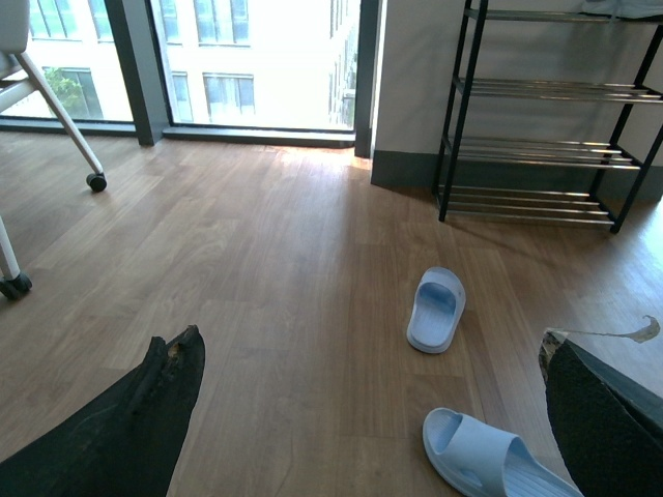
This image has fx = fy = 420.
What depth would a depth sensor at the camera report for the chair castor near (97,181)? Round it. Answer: 136 cm
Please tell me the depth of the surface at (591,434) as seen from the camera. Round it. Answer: 8 cm
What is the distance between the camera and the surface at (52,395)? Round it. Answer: 68 cm
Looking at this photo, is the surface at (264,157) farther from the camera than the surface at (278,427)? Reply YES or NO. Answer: YES
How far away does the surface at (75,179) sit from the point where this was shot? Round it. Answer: 145 cm
